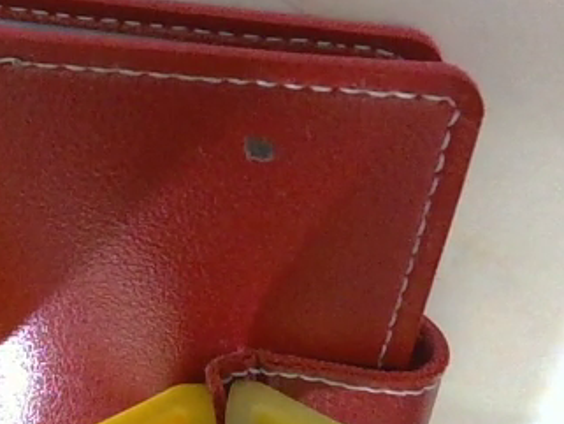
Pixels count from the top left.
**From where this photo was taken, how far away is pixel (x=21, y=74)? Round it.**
Pixel (x=21, y=74) lies at roughly 0.07 meters from the camera.

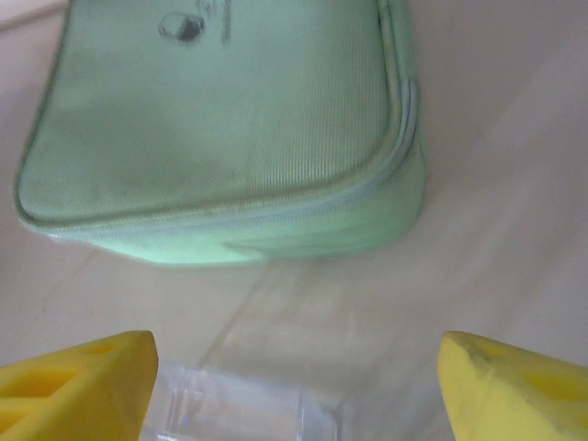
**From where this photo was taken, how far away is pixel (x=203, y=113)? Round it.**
Pixel (x=203, y=113) lies at roughly 0.17 meters from the camera.

